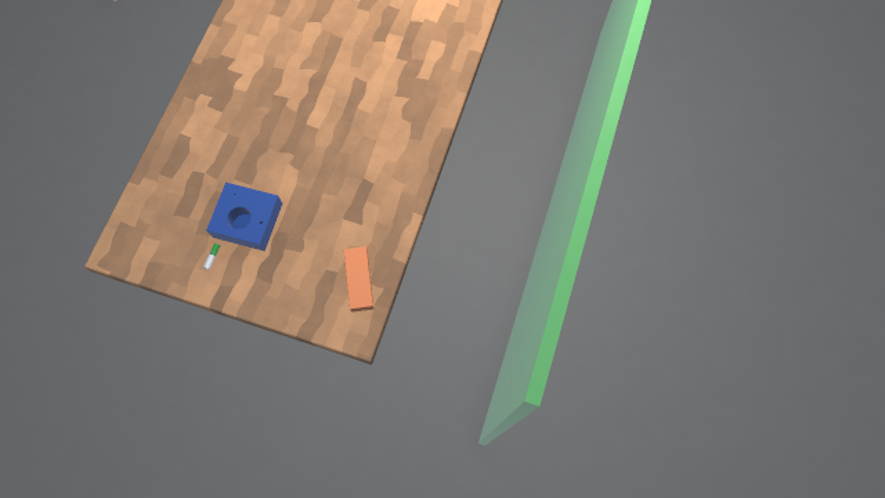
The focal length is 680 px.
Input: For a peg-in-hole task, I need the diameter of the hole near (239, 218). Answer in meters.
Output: 0.039
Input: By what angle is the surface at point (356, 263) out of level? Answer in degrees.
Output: 0
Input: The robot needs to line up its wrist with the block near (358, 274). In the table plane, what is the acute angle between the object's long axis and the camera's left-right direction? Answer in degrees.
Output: 82
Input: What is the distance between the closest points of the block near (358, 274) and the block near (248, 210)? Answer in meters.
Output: 0.131
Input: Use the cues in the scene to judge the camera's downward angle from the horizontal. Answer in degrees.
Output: 71
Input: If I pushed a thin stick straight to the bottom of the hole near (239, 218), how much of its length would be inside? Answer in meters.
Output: 0.032
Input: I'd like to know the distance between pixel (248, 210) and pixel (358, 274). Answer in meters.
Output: 0.217
